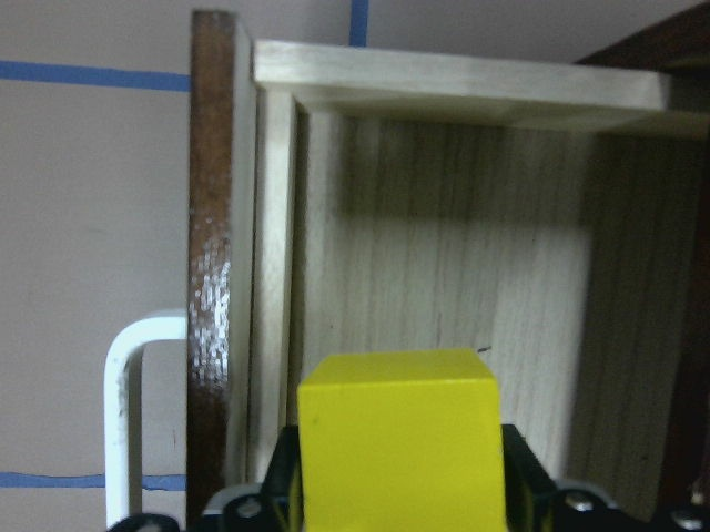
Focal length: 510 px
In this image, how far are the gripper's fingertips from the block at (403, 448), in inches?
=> 1.5 in
